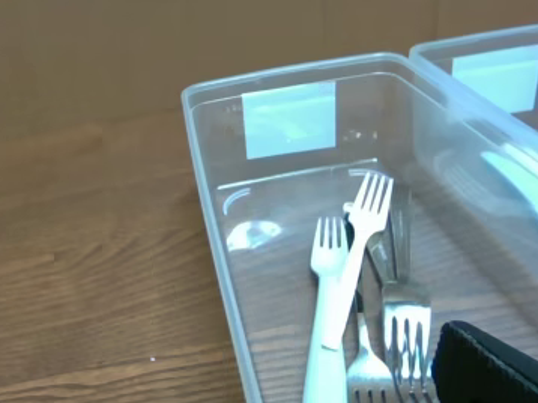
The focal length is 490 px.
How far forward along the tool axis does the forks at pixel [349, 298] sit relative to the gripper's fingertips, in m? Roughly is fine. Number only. 0.16
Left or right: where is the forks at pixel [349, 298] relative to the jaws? right
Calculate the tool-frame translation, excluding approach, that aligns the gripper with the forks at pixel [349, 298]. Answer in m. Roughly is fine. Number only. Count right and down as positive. 0.09, 0.13
